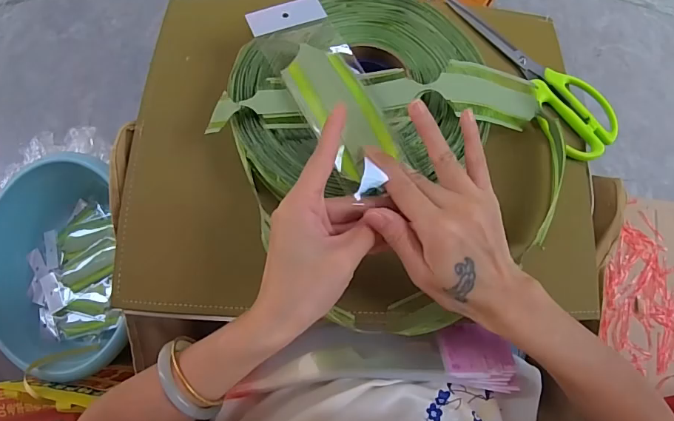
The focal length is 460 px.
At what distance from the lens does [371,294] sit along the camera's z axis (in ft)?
1.236

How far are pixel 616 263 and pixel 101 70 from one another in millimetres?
1221

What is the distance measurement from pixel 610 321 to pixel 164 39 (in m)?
0.685

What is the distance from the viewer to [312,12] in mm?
389

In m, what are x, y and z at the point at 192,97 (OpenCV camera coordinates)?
(-0.143, -0.113, 0.425)

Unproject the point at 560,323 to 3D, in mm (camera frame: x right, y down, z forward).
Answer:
(158, 77, 286)

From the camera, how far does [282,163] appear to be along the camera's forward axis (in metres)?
0.352

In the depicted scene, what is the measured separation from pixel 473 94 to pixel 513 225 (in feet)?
0.406

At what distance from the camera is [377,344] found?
0.388 metres

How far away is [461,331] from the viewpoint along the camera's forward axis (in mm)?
389

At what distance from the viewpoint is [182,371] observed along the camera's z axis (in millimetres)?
282

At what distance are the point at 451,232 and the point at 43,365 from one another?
64.3cm

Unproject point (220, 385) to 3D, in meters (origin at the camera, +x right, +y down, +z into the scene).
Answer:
(-0.080, 0.119, 0.288)

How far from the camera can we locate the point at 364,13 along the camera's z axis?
39.9 centimetres

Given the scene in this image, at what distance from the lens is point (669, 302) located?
0.564 m

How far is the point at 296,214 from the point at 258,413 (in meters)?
0.179

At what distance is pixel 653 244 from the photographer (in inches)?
22.67
